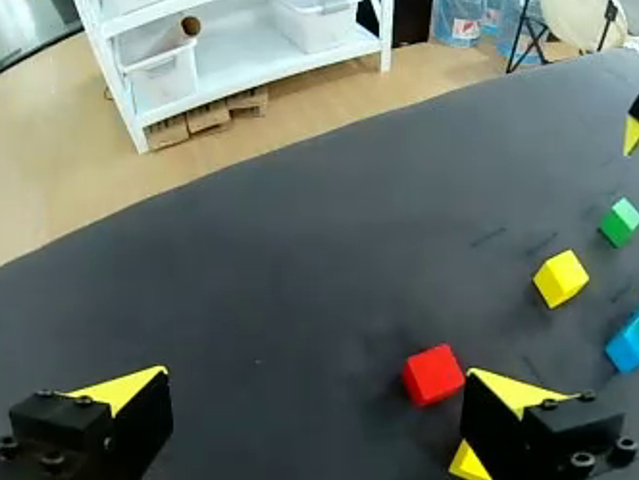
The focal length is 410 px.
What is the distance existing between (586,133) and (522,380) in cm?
33.0

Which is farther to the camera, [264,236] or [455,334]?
[264,236]

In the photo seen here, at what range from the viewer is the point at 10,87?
2.007 meters

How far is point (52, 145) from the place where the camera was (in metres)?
1.595

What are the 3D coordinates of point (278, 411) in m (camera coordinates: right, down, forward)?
(-0.028, 0.118, 0.261)

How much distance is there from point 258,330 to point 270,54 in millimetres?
1522

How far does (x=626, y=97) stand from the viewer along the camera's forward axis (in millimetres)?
461

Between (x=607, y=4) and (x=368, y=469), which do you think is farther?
(x=607, y=4)

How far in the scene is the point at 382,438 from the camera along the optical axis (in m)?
0.247

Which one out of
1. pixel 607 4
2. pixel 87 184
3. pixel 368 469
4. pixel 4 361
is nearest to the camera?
pixel 368 469

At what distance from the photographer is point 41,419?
6.2cm

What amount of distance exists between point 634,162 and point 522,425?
0.482m

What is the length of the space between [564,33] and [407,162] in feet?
5.104

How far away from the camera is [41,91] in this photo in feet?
6.273

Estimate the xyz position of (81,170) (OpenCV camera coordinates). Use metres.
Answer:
(-1.002, -0.285, 1.482)

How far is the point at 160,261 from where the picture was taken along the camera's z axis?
0.333m

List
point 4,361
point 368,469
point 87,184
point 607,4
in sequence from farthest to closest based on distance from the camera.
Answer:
point 87,184
point 607,4
point 4,361
point 368,469

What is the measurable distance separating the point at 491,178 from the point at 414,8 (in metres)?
1.712

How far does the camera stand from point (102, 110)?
1.710 meters

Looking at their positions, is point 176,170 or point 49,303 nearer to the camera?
point 49,303

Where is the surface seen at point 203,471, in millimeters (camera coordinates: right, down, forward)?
(-78, 158, 236)

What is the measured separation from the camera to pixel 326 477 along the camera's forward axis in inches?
9.19

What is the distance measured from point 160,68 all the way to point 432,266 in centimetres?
133.1
